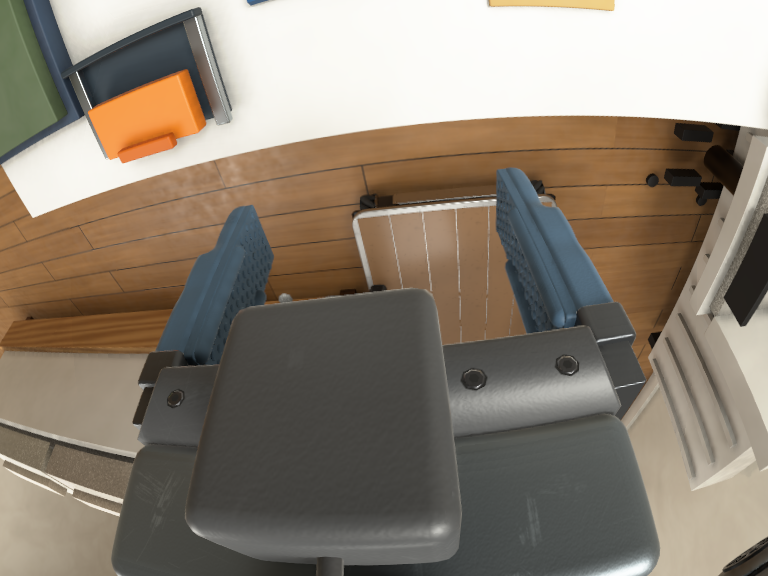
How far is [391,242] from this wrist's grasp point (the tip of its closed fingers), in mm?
979

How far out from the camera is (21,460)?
1115 millimetres

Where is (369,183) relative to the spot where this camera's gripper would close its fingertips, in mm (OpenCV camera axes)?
(-40, -280, 996)

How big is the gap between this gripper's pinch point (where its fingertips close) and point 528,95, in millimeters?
210

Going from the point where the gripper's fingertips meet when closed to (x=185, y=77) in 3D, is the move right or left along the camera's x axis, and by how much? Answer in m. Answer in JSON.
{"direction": "left", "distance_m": 0.149}

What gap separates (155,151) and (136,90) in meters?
0.054

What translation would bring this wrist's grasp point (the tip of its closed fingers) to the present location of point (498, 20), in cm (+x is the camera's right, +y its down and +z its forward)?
(8.6, -16.6, 8.2)

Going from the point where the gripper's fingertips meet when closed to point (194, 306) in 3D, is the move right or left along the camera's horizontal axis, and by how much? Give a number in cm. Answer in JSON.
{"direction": "left", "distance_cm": 5.4}

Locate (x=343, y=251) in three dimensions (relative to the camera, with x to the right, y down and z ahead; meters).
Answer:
(-0.137, -0.124, 1.343)

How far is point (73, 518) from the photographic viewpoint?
2.914 metres

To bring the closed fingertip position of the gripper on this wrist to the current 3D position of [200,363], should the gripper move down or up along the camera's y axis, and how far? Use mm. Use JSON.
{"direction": "down", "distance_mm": 50}

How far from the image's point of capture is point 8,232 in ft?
4.271

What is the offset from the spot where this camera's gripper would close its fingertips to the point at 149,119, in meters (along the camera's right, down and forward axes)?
(-0.187, -0.107, 0.108)

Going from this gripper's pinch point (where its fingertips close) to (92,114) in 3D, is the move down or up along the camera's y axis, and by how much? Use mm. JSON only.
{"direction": "up", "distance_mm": 119}

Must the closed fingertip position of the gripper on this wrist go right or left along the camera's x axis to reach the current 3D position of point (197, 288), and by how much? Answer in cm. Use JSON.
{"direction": "left", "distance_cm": 5.6}

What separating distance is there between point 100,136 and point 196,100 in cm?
10.1

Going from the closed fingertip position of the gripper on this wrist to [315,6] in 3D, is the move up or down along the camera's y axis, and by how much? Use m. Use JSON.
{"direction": "up", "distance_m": 0.175}

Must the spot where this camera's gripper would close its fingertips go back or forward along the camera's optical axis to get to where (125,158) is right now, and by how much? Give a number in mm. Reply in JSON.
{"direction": "forward", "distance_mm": 122}

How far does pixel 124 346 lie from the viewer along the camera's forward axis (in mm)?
1373

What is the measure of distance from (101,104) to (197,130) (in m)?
0.099
